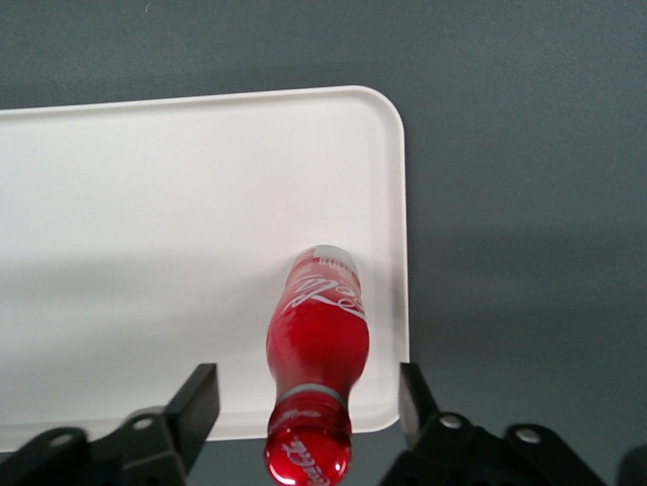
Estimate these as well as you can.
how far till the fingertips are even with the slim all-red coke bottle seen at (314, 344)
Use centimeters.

1.0 centimeters

